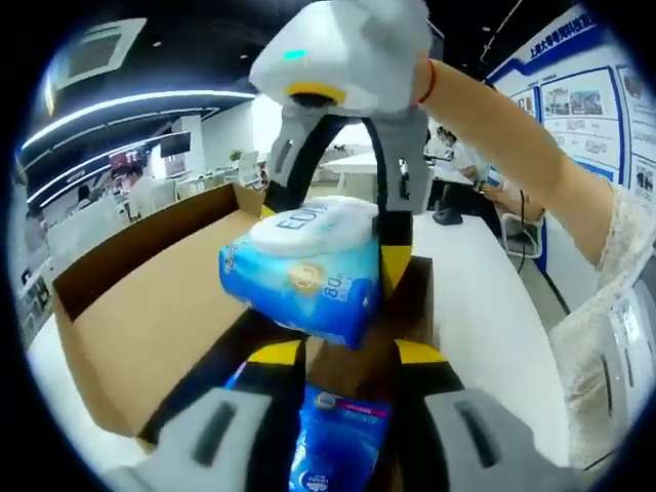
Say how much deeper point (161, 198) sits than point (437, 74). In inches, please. roughly 62.4 inches
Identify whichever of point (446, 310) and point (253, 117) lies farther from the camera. point (253, 117)
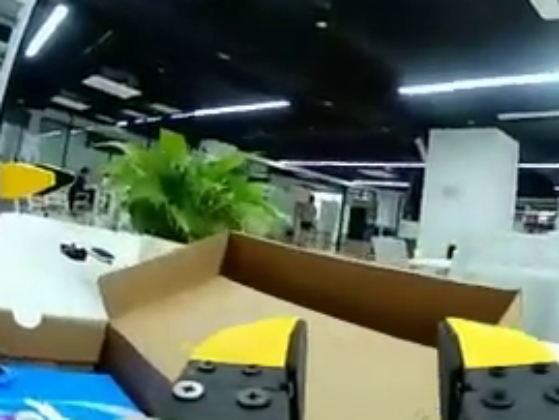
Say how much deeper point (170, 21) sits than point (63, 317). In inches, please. roughly 137.2 inches
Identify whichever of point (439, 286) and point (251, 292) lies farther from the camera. point (251, 292)
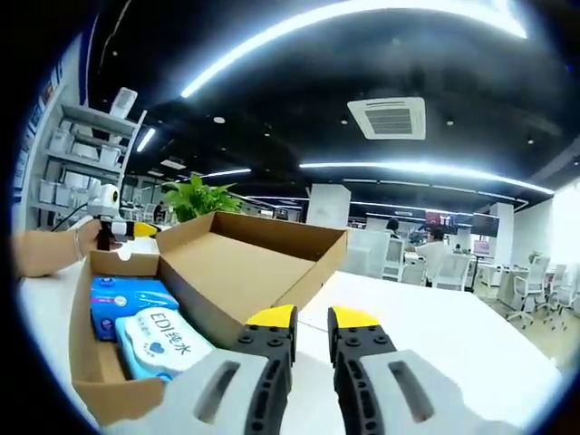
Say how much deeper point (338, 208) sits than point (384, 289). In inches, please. roughly 190.9 inches
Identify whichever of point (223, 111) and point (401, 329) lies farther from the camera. point (223, 111)
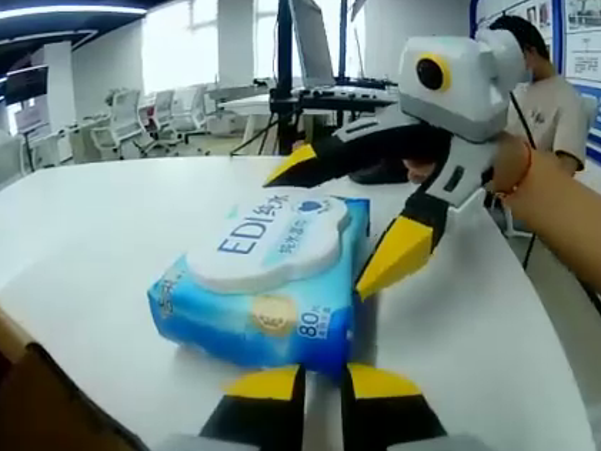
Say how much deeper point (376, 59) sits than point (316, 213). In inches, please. roughly 131.3 inches
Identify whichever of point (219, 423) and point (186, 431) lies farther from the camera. point (186, 431)
